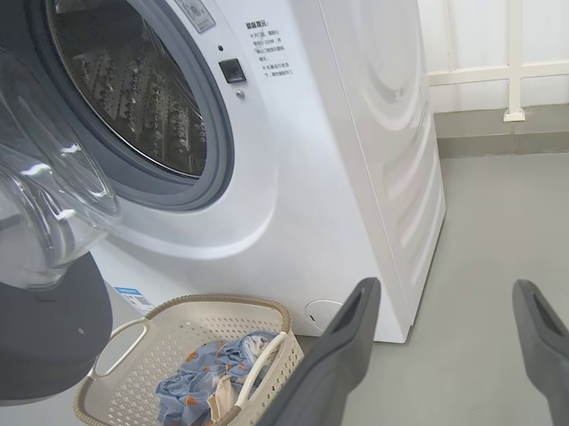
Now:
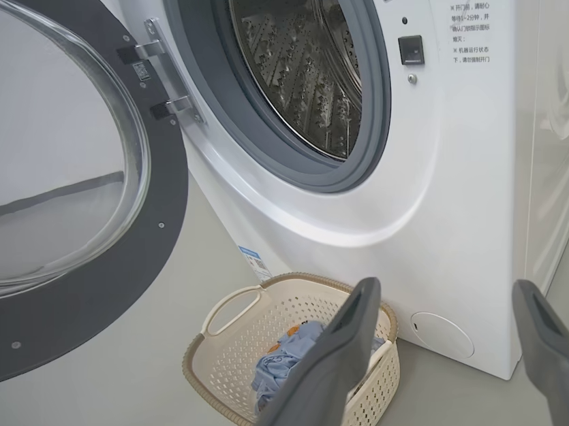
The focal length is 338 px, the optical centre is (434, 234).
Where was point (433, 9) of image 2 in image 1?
[237, 37]
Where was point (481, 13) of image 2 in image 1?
[275, 38]
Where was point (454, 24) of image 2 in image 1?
[256, 47]
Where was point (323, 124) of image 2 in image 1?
[183, 149]
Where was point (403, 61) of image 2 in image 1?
[228, 80]
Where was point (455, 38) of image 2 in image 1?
[261, 58]
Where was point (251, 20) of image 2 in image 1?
[84, 57]
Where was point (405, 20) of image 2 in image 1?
[220, 48]
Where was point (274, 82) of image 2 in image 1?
[121, 115]
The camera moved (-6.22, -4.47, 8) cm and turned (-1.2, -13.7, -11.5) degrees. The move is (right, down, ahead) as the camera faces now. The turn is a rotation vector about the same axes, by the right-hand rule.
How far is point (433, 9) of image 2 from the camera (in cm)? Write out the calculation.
Match in image 1: (237, 37)
Lens distortion: too large to triangulate
Depth by eye ≈ 23.7 cm
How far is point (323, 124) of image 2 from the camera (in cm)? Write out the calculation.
Match in image 1: (183, 149)
Lens distortion: too large to triangulate
Depth by eye ≈ 51.4 cm
